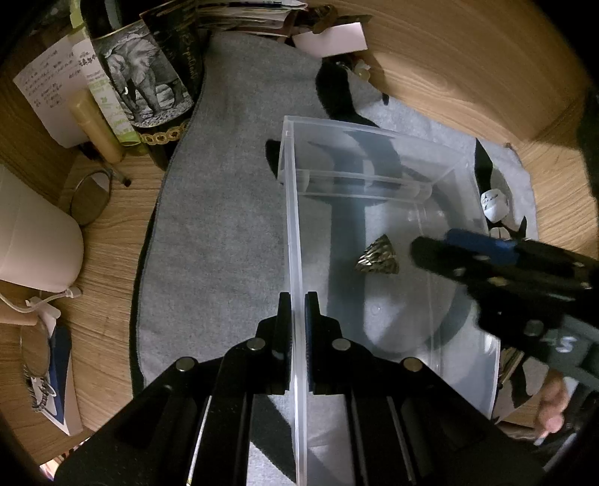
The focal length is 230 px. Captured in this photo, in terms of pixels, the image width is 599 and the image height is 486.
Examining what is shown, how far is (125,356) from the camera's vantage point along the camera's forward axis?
0.144m

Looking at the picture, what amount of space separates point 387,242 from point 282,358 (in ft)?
0.480

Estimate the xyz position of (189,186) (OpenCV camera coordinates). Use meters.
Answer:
(-0.096, -0.048, 0.182)

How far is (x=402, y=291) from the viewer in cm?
18.9

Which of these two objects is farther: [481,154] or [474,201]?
[481,154]

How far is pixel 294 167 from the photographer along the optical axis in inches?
4.80

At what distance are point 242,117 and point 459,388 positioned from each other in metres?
0.349

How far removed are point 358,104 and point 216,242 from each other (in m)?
0.202

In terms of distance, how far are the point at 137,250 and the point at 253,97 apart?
0.174 metres

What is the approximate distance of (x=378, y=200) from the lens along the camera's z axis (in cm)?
21.0

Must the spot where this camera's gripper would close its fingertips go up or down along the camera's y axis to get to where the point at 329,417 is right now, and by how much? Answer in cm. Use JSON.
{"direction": "down", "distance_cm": 11.2}

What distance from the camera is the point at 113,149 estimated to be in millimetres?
170

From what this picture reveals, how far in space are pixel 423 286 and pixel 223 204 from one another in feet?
0.650

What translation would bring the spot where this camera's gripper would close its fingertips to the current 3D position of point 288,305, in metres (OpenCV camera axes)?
(-0.005, -0.005, -0.027)

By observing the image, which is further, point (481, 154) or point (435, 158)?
point (481, 154)

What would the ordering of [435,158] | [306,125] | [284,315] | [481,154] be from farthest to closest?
[481,154]
[435,158]
[306,125]
[284,315]

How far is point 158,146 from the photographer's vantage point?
150 millimetres

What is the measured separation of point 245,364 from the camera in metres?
0.068

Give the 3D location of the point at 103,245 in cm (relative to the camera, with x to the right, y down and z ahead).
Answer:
(-19.3, 0.4, 16.5)

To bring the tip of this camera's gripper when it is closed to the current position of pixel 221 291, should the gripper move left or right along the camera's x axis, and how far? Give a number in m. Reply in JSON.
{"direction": "left", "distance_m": 0.060}

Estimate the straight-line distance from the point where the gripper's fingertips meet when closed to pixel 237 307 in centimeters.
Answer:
6.0

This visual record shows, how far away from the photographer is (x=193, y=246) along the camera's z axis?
17.3 centimetres

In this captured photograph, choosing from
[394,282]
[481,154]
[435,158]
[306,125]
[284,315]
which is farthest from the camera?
[481,154]

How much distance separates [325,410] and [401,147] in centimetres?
21.8

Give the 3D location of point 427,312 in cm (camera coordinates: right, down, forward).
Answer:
(12.2, 6.8, 18.7)

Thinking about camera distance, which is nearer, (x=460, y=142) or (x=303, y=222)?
(x=303, y=222)

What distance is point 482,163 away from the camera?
25.0 centimetres
